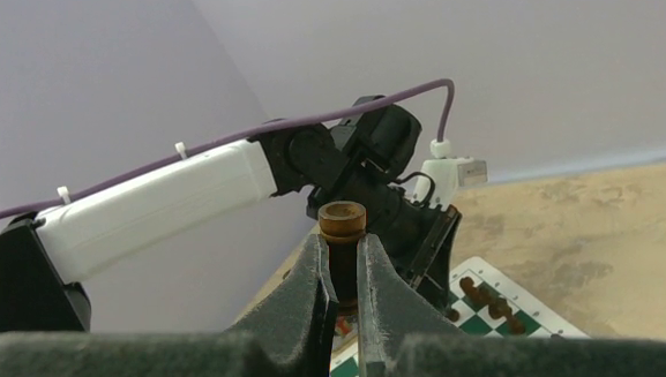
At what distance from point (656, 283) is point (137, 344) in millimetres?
544

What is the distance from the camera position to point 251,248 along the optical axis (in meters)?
0.955

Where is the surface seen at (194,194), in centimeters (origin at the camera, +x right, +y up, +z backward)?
(-10.7, -0.5, -39.4)

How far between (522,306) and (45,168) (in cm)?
67.8

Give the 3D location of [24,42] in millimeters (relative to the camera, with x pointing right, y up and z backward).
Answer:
(-451, 215, -746)

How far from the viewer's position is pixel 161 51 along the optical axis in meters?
0.883

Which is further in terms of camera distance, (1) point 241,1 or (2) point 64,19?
(1) point 241,1

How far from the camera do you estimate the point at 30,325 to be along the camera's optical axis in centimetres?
35.4

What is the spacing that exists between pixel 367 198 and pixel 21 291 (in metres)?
0.283

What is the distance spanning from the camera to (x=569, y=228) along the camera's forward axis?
1.954ft

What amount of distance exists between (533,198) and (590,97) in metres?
0.152

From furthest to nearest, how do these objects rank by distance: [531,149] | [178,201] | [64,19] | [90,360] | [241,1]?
[241,1] > [64,19] > [531,149] > [178,201] > [90,360]

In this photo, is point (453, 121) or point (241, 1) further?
point (241, 1)

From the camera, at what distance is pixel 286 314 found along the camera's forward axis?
0.087 m

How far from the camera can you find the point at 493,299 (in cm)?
55.7

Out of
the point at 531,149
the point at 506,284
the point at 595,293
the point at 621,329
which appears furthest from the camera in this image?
the point at 531,149

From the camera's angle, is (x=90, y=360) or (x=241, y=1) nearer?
(x=90, y=360)

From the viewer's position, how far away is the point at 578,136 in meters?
0.678

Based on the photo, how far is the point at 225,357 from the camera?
1.32 inches

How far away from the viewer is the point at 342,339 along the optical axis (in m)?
0.106

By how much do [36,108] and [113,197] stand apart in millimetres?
478

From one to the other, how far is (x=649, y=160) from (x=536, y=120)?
0.153 metres

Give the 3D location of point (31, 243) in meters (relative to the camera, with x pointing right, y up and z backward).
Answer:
(-0.211, -0.039, -0.355)
